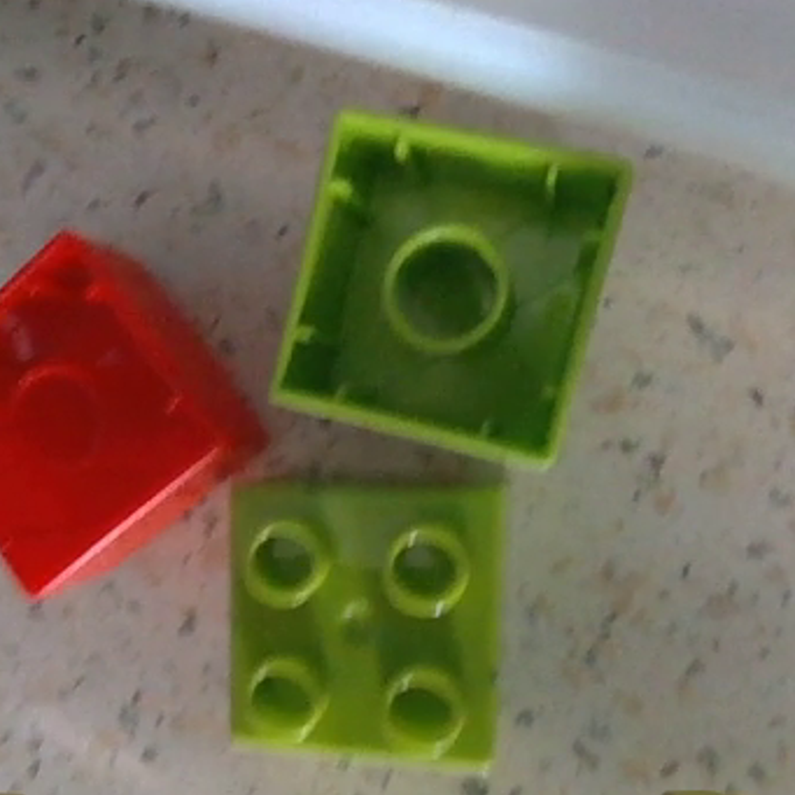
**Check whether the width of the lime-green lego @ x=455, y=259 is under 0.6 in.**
No.

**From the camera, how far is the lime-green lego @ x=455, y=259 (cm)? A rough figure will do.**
Around 10 cm.

